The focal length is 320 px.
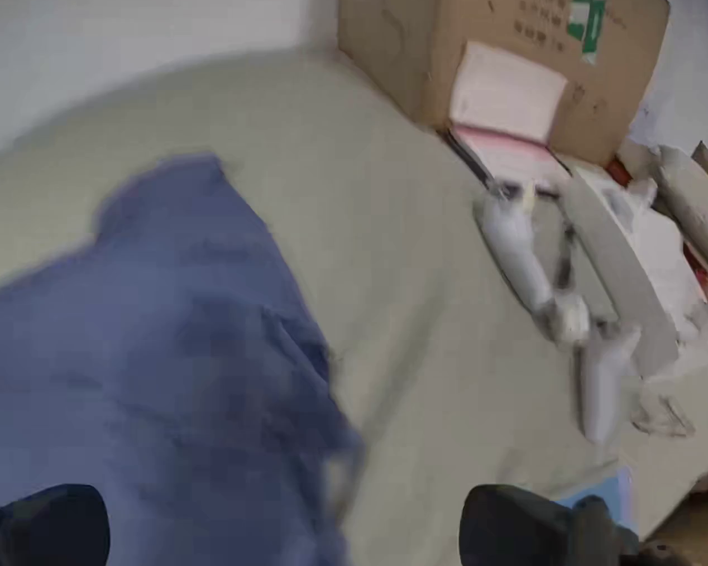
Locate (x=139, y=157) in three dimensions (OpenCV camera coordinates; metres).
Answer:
(-0.311, -0.212, 0.392)

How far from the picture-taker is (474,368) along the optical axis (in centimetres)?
25.0

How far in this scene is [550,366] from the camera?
0.260 meters

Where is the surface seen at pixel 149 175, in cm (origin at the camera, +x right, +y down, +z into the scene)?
(-26.0, -15.7, 35.2)

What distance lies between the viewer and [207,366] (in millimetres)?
217

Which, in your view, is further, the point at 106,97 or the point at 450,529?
the point at 106,97

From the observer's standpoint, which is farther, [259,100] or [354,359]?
[259,100]

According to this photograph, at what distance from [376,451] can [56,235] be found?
462 mm

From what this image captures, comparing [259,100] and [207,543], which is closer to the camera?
[207,543]

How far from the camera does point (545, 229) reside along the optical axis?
36.9 cm

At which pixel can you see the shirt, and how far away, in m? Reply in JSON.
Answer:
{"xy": [122, 373], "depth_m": 0.204}

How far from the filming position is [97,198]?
1.096 feet

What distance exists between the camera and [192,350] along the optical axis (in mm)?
223

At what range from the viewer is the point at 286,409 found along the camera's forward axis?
20.6 cm

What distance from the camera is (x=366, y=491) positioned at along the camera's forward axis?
0.184 meters

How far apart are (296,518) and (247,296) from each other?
0.180 metres

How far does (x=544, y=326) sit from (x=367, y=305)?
183mm

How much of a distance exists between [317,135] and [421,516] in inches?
18.02
